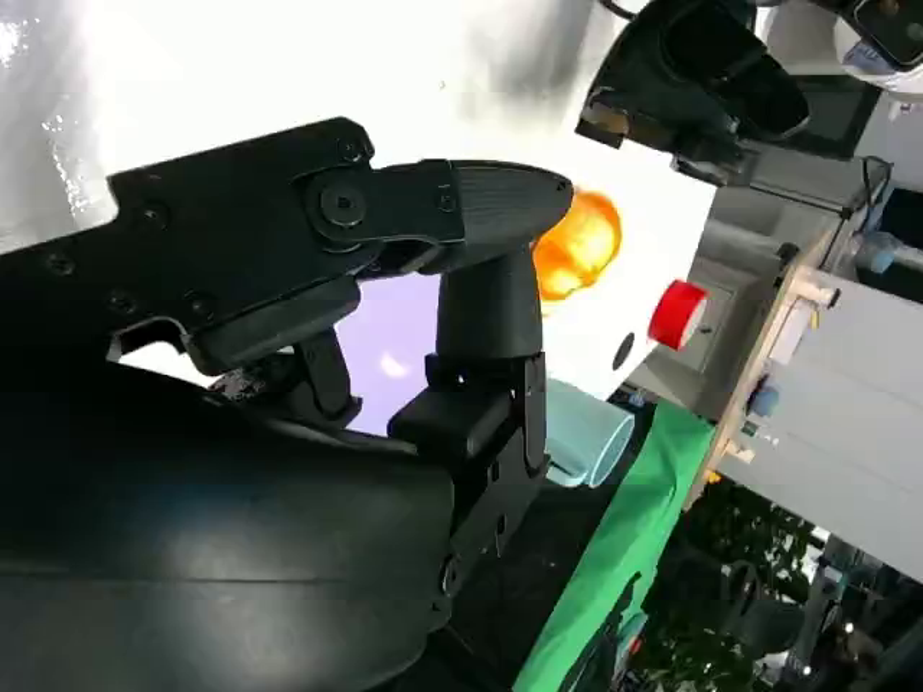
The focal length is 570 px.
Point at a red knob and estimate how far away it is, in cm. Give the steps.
Pixel: (677, 315)
Edges: (662, 344), (692, 284)
Size in the image = √((692 - 662)² + (344 - 284)²) = 67 px
Physical size ≈ 9.8 cm
Depth = focal length × physical size / size in the image = 570 × 9.8 / 67 = 83.4 cm
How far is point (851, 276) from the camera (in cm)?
231.9
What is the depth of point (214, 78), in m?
0.193
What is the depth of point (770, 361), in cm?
228.3
